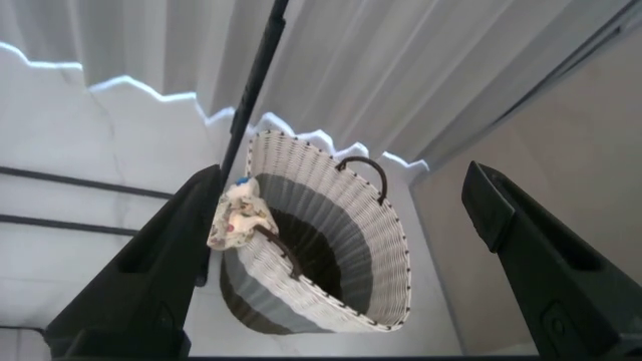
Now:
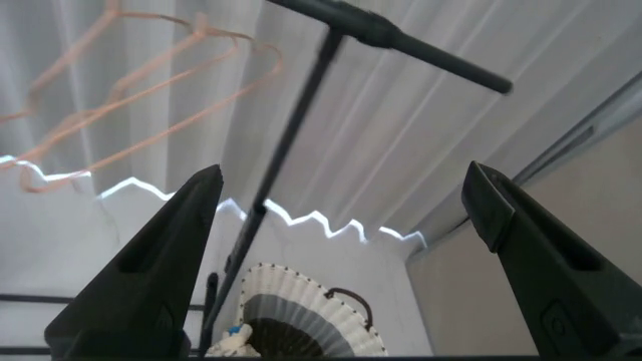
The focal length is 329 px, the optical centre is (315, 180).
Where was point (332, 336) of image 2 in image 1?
[340, 222]
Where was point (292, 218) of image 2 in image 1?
[295, 132]
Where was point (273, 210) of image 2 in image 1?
[275, 122]
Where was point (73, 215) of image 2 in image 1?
[64, 104]
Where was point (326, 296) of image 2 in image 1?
[338, 168]
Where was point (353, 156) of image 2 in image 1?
[363, 57]
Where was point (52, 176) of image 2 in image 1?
[38, 63]
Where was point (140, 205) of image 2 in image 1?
[135, 102]
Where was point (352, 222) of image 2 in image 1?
[356, 144]
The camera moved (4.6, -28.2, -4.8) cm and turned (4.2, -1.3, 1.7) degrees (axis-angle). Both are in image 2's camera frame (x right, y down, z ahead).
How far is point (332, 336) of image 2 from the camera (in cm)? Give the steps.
Match in image 1: (340, 222)
Lens distortion: small
With the camera's turn undone = (340, 222) rotated by (-4.2, 1.3, -1.7) degrees = (349, 246)
Disparity in y = 246 − 336 = -90 px
Pixels from centre = 246 − 180 = 66 px
Depth = (focal length × move down − pixels from centre × move ahead) ÷ disparity = (329 × (-28.2) − 66 × (-4.8)) ÷ (-90) = (-9277.8 − (-316.8)) ÷ (-90) = -8961 ÷ (-90) = 99.6 cm
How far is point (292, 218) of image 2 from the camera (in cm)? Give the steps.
Match in image 1: (295, 132)
Lens distortion: small
With the camera's turn undone = (295, 132) rotated by (-4.2, 1.3, -1.7) degrees = (302, 157)
Disparity in y = 157 − 218 = -61 px
Pixels from centre = 157 − 180 = -23 px
Depth = (focal length × move down − pixels from centre × move ahead) ÷ disparity = (329 × (-28.2) − (-23) × (-4.8)) ÷ (-61) = (-9277.8 − 110.4) ÷ (-61) = -9388.2 ÷ (-61) = 153.9 cm
